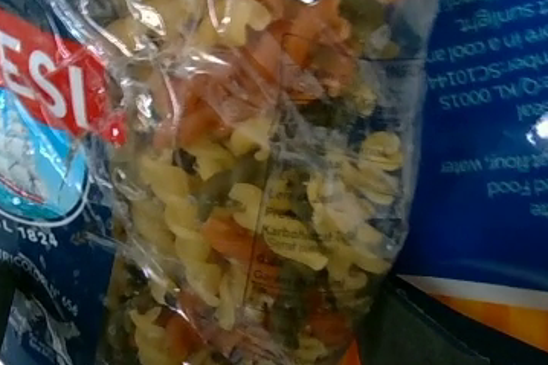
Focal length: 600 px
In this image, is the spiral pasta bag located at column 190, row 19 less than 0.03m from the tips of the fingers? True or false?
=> False
